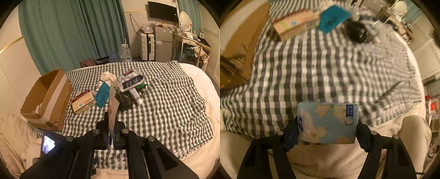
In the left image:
Point (x=71, y=34) lies at roughly 110 cm from the camera.
From where the picture was taken, point (x=99, y=91) is about 35 cm away.
Weighing point (x=110, y=164) against point (x=153, y=51) for camera distance, the nearer is point (x=110, y=164).
The distance from the camera to point (x=94, y=100) comes out to 34 cm.
In the depth comparison of point (x=140, y=115) and point (x=60, y=106), the closer one is point (x=140, y=115).
